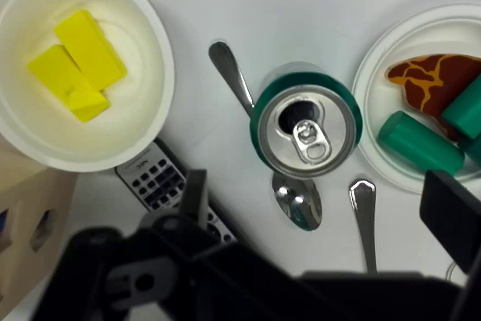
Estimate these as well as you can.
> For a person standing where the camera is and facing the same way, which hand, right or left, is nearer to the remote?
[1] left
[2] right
[1]
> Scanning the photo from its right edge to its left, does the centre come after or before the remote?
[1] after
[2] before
[2]
